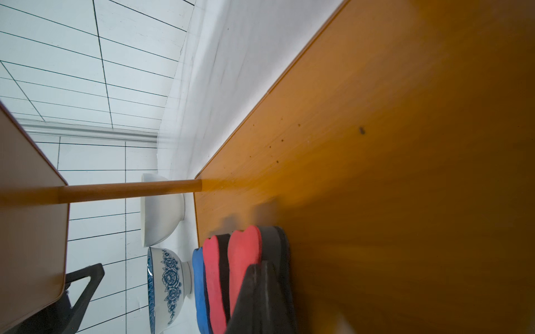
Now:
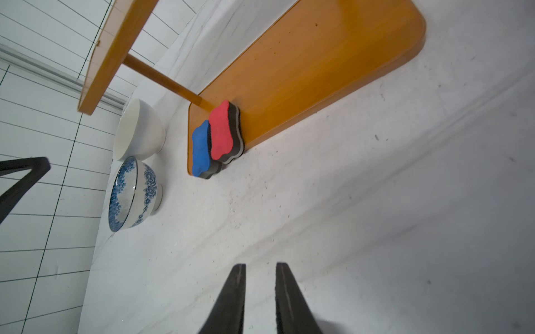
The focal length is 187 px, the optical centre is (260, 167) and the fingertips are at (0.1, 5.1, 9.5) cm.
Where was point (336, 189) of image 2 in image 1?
out of view
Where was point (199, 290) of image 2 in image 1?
out of view
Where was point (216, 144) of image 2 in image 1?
[213, 310]
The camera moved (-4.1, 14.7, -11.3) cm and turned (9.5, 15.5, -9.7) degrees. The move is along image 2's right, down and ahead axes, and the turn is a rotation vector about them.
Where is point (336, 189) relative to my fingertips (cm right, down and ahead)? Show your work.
Same point in image 1: out of view, so can't triangulate
Estimated depth ~ 15.7 cm
Right of the camera = (x - centre x) * depth / focal length = (336 - 260) * 15.7 / 187 = 6.4 cm
Down from the camera = (y - centre y) * depth / focal length = (189 - 167) * 15.7 / 187 = 1.8 cm
Offset = (right, down, depth) - fingertips = (6.4, 1.8, 15.7) - (0.1, 5.1, 9.5) = (6.3, -3.3, 6.2) cm
Would the fingertips close on that exact spot? no
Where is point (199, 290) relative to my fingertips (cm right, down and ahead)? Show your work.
Same point in image 1: out of view, so can't triangulate
Estimated depth ~ 23.0 cm
Right of the camera ~ -7.5 cm
Down from the camera ~ 14.1 cm
Offset = (right, down, depth) - fingertips = (-7.5, 14.1, 23.0) - (0.1, 5.1, 9.5) = (-7.6, 9.0, 13.5) cm
Would the fingertips close on that exact spot? no
